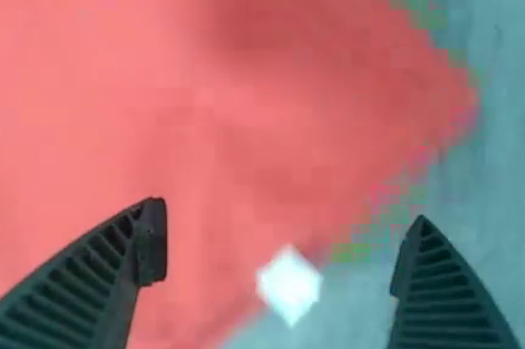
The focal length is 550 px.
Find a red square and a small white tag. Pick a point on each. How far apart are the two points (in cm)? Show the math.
Red square: pixel (169, 102), depth ≈ 19.8 cm
Small white tag: pixel (290, 283), depth ≈ 20.3 cm
Offset in the image plane ≈ 8.0 cm
Depth offset = 20.3 - 19.8 = 0.5 cm
Total distance = √(offset in the image plane² + depth offset²) = √(8.0² + 0.5²) = 8.0 cm
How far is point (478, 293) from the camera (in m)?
0.097
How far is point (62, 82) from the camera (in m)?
0.202
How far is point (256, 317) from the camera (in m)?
0.207
